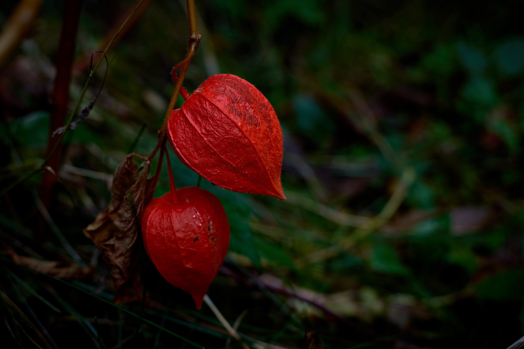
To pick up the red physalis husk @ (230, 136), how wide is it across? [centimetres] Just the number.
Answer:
5
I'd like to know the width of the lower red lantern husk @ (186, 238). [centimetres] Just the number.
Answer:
3
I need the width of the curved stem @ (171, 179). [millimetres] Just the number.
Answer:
2
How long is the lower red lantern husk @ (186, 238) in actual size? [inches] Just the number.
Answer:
2
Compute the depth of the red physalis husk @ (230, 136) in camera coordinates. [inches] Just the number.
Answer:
6
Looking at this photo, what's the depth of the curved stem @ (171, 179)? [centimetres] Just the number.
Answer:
17
